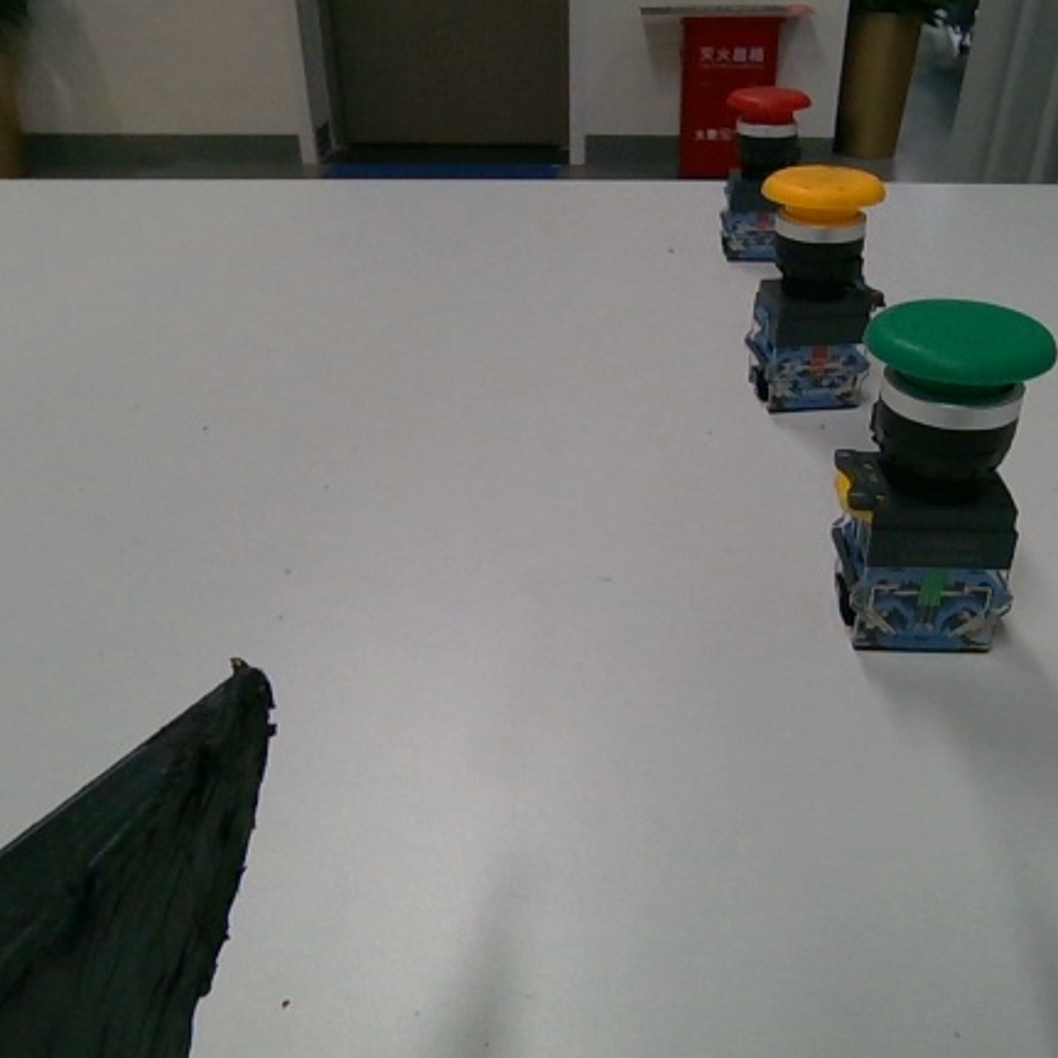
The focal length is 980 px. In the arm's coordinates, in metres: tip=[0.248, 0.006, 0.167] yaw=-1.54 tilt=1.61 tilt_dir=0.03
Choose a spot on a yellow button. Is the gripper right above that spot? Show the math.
Yellow button: at (823, 246)
Where the gripper would land: below the picture
Offset right in the picture: about 0.066 m
Offset up in the picture: about 0.233 m
Picture right, in the arm's axes = (cos(yaw), sin(yaw)) = (cos(-1.54), sin(-1.54)) = (0.031, -1.000)
Picture up, in the arm's axes = (-sin(yaw), cos(yaw)) = (1.000, 0.031)
Move = offset right * picture right + offset up * picture up = 0.066 * (0.031, -1.000) + 0.233 * (1.000, 0.031) = (0.235, -0.059) m
Goal = tip + move = (0.248, 0.006) + (0.235, -0.059) = (0.483, -0.053) m
Distance to move = sqrt(0.235^2 + (-0.059)^2) = 0.242 m
Lined up (within 0.02 m)? 0.242 >= 0.02, so no
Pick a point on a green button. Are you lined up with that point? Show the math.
Green button: at (946, 462)
Where the gripper would land: below the picture
Offset right in the picture: about 0.067 m
Offset up in the picture: about 0.107 m
Picture right, in the arm's axes = (cos(yaw), sin(yaw)) = (cos(-1.54), sin(-1.54)) = (0.031, -1.000)
Picture up, in the arm's axes = (-sin(yaw), cos(yaw)) = (1.000, 0.031)
Move = offset right * picture right + offset up * picture up = 0.067 * (0.031, -1.000) + 0.107 * (1.000, 0.031) = (0.109, -0.064) m
Goal = tip + move = (0.248, 0.006) + (0.109, -0.064) = (0.357, -0.058) m
Distance to move = sqrt(0.109^2 + (-0.064)^2) = 0.126 m
Lined up (within 0.02 m)? 0.126 >= 0.02, so no
